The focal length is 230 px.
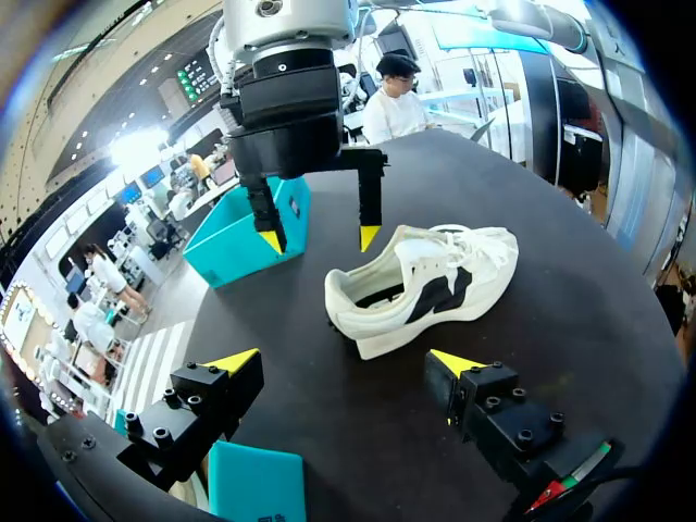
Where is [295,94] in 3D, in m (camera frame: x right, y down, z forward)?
(-0.032, -0.111, 0.115)

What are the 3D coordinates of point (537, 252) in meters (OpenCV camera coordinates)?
(0.322, -0.023, 0.286)

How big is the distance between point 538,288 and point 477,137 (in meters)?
1.018

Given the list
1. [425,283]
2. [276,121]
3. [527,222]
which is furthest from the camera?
[527,222]

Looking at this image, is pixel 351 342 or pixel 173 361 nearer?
pixel 351 342

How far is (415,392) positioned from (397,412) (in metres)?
0.033

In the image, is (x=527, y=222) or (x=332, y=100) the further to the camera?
(x=527, y=222)

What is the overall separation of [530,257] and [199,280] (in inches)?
120.72

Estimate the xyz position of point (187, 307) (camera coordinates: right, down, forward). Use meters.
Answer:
(-1.810, 0.465, 2.158)

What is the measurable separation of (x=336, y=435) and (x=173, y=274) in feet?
13.466

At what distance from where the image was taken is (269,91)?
11.3 cm

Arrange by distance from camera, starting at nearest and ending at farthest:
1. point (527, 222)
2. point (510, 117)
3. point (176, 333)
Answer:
1. point (527, 222)
2. point (510, 117)
3. point (176, 333)

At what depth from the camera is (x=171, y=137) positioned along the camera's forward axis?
14.743ft

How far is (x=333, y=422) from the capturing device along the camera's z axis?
24.0 cm

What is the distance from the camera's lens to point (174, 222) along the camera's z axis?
418.4 centimetres

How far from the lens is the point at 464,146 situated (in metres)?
0.651

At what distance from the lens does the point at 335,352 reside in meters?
0.314

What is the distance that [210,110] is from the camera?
460.6 centimetres

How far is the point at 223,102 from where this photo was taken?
5.37 inches

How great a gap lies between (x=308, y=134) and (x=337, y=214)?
19.49 inches

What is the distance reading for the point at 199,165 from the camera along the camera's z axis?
4.065 m

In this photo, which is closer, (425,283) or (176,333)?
(425,283)

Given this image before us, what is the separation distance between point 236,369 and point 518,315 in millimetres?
322
